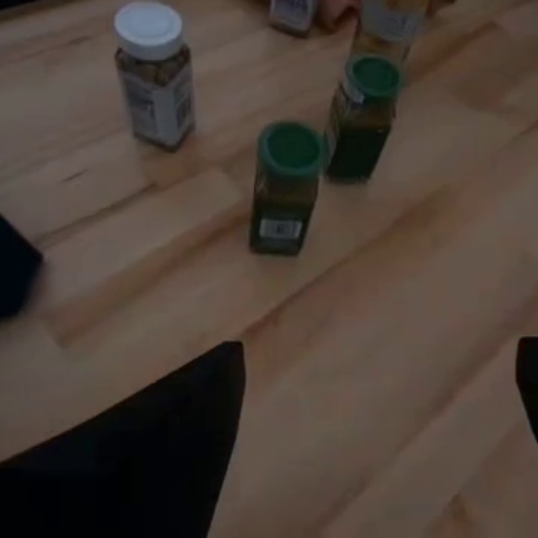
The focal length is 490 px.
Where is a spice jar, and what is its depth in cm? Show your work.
Position in the image: (153, 54)
Edges: (119, 78), (189, 73)
Size in the image = √((189 - 119)² + (78 - 73)²) = 70 px
Physical size ≈ 5.0 cm
Depth = focal length × physical size / size in the image = 490 × 5.0 / 70 = 35.0 cm
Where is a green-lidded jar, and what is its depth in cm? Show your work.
Position in the image: (290, 142)
Edges: (254, 186), (318, 191)
Size in the image = √((318 - 254)² + (191 - 186)²) = 64 px
Physical size ≈ 4.2 cm
Depth = focal length × physical size / size in the image = 490 × 4.2 / 64 = 32.2 cm
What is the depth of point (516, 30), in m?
0.610
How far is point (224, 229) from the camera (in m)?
0.395
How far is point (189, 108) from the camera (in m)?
0.402
